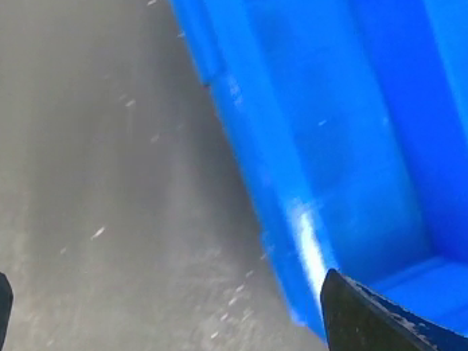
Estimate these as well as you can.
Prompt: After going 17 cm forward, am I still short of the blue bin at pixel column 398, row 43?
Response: No

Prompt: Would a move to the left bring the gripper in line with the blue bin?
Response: No

